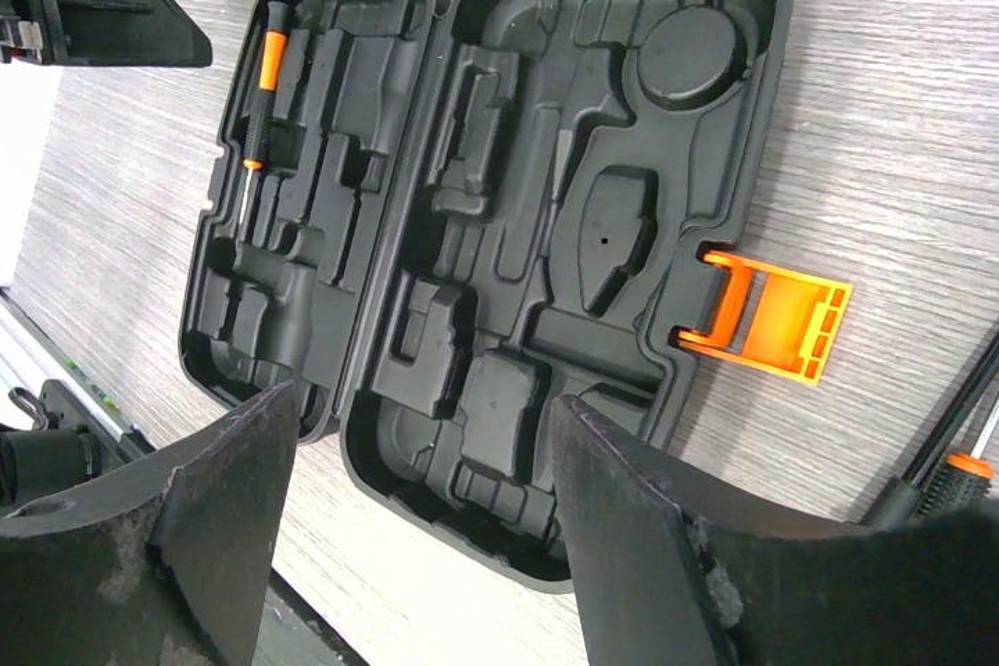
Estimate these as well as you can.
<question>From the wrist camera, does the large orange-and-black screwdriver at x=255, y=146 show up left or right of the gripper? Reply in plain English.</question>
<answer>Should be left.</answer>
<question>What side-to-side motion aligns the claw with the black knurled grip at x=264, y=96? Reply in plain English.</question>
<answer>I'd say 0.097 m left.</answer>
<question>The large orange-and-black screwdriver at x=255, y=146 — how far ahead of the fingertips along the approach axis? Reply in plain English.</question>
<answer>Approximately 0.228 m.</answer>
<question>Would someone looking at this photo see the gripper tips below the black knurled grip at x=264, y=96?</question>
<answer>Yes.</answer>
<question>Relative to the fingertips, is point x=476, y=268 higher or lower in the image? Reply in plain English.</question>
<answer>Point x=476, y=268 is higher in the image.</answer>
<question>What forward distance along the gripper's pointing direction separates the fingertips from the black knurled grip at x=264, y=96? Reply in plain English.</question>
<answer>0.249 m along the approach axis.</answer>
